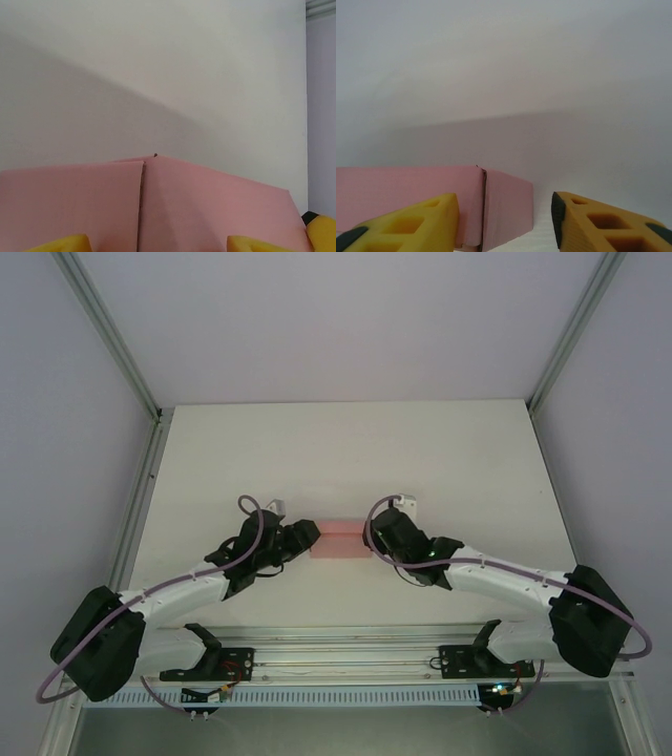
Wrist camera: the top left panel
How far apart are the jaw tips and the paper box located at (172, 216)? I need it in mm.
about 13 mm
